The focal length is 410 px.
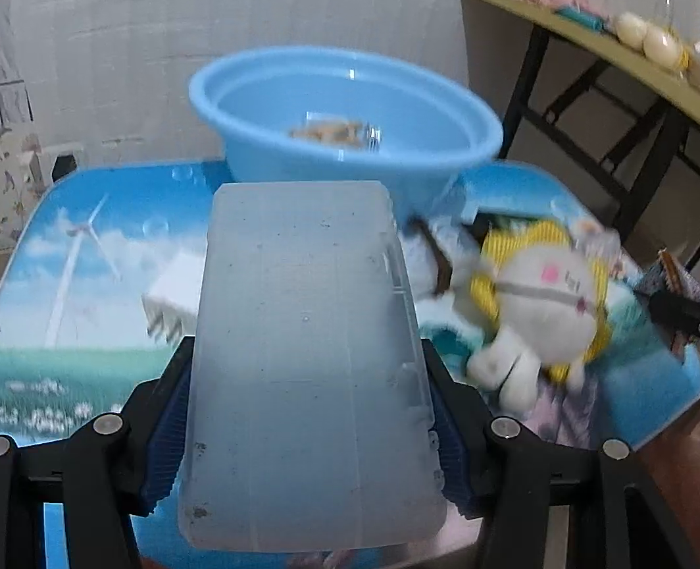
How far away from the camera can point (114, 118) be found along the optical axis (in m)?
0.648

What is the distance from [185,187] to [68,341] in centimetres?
17.8

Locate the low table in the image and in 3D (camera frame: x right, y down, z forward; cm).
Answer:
(37,326), at (-19.9, 3.4, 20.3)

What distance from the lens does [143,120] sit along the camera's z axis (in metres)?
0.676

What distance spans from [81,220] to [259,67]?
0.225 meters

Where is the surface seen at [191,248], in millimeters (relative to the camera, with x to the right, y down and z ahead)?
(-116, -25, 279)

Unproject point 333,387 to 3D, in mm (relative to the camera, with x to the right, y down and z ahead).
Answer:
(-4, 25, 95)

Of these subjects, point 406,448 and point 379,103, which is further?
point 379,103

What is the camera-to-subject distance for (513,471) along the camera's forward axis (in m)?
0.069

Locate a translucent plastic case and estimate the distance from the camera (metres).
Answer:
(308, 360), 0.098 metres

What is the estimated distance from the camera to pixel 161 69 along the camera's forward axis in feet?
2.014

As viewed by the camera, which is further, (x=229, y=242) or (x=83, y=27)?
(x=83, y=27)

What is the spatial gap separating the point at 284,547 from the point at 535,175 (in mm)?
508

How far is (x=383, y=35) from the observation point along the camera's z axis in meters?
0.708

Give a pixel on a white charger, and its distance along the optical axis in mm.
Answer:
(176, 287), 219 mm

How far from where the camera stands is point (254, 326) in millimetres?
101

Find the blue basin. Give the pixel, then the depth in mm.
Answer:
(347, 128), 348 mm

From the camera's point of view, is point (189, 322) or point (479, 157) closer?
point (189, 322)

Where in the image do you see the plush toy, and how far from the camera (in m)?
(545, 307), 0.224 m

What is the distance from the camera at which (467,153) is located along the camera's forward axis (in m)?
0.242

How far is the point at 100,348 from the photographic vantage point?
20.6cm

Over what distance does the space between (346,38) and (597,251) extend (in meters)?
0.640
